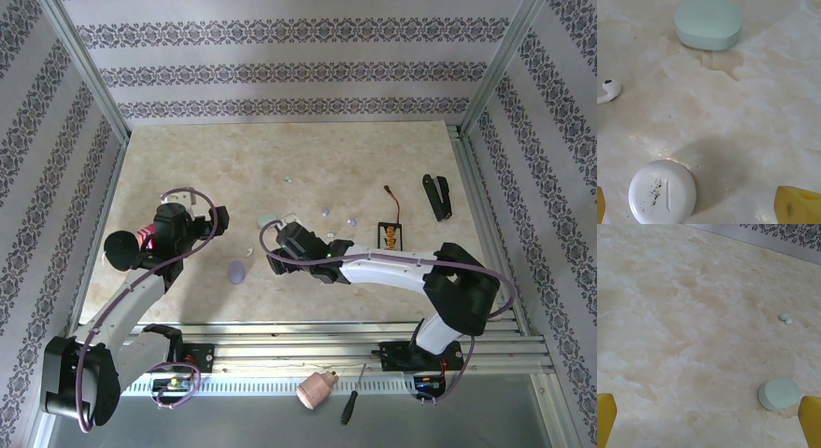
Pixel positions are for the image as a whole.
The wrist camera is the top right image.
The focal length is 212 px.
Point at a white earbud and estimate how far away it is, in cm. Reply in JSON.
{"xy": [612, 89], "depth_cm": 18.4}
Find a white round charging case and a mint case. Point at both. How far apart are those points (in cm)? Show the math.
White round charging case: at (662, 195), depth ≈ 14.8 cm
Mint case: at (708, 23), depth ≈ 17.6 cm
Offset across the image ≈ 13.7 cm
Depth offset = 17.6 - 14.8 = 2.8 cm
Total distance = sqrt(offset across the image^2 + depth offset^2) = sqrt(13.7^2 + 2.8^2) = 14.0 cm
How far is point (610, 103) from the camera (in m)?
0.190
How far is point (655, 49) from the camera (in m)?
0.201
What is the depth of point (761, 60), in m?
0.191
